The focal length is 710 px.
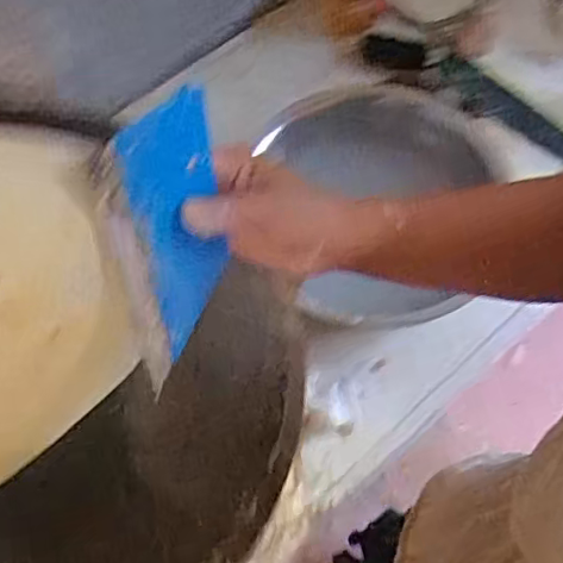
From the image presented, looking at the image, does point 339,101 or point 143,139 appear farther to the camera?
point 339,101

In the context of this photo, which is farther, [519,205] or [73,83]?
[73,83]

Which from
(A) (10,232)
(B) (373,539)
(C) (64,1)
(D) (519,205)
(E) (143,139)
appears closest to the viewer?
(A) (10,232)

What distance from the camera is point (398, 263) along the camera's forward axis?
476mm

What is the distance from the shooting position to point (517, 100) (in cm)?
102.1

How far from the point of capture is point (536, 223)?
47.1 cm

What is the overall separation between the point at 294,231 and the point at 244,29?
2.683 ft

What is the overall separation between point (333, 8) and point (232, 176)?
28.24 inches

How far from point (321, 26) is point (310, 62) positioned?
54mm

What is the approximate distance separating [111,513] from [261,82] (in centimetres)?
71.4

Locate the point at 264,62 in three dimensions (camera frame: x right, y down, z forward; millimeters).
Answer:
(-24, -323, 1065)

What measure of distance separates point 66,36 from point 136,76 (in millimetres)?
148

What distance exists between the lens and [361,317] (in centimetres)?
79.8

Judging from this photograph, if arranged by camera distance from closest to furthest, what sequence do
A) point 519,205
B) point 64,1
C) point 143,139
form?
point 143,139
point 519,205
point 64,1

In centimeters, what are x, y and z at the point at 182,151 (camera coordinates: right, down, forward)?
(-5.3, -6.9, 38.4)

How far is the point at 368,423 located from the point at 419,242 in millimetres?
451

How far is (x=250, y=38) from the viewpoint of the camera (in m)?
1.101

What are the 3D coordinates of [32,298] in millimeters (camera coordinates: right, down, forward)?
(-105, 7, 303)

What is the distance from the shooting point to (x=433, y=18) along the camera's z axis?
109.6 cm

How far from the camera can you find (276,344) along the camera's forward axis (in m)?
0.591

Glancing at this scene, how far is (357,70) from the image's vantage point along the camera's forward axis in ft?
3.513

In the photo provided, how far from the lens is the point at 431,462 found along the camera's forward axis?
1.396 metres

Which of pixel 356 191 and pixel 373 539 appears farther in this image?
pixel 373 539
